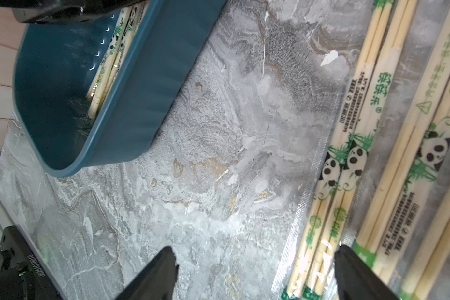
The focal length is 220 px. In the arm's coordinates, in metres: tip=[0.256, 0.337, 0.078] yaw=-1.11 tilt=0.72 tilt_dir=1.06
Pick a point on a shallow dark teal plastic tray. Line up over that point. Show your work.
Shallow dark teal plastic tray: at (58, 60)
Spot straight below the gripper: (299, 223)
Offset right in the image ~ -0.258 m
Offset up in the image ~ 0.141 m
Image right, in the arm's axes = (cos(yaw), sin(yaw)) = (cos(-1.11), sin(-1.11)) = (0.445, -0.896)
Image up, in the arm's axes = (-sin(yaw), cos(yaw)) = (0.896, 0.445)
Move = offset right * image right + offset up * image up = -0.258 * (0.445, -0.896) + 0.141 * (0.896, 0.445) = (0.012, 0.294) m
New position = tip + move = (0.256, 0.337) + (0.012, 0.294) = (0.268, 0.631) m
Length of the move = sqrt(0.012**2 + 0.294**2) = 0.294 m
Lined up before the move (within 0.02 m)? 0.294 >= 0.02, so no
